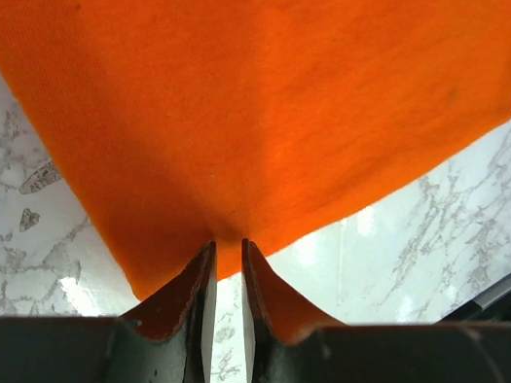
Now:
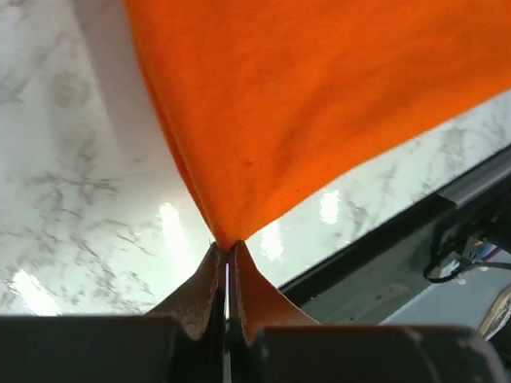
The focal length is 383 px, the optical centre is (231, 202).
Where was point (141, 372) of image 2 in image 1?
on the gripper
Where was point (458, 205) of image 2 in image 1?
[483, 308]
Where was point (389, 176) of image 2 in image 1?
[422, 309]
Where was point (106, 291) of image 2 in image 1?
out of view
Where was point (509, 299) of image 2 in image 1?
out of view
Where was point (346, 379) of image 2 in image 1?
on the gripper
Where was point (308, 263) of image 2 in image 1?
hidden
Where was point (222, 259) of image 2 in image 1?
on the gripper
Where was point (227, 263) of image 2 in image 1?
on the gripper
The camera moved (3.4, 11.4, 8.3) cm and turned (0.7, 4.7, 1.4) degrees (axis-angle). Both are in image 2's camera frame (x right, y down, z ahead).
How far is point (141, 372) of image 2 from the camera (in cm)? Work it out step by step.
Match in image 1: it moves with the camera, so can't triangulate
Estimated depth ≈ 3.1 cm
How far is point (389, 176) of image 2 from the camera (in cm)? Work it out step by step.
Match in image 1: (422, 309)
Lens distortion: small
Without the rotation = (422, 309) rotated by (-0.7, -4.7, -1.4) degrees = (387, 306)
Parallax in y = 306 - 176 = 130 px
Pixels from centre = 306 - 202 = 104 px
Depth = (focal length × move down - pixels from centre × move ahead) / parallax = (383 × 11.4 - 104 × 8.3) / 130 = (4366.2 - 863.2) / 130 = 3503 / 130 = 26.9 cm
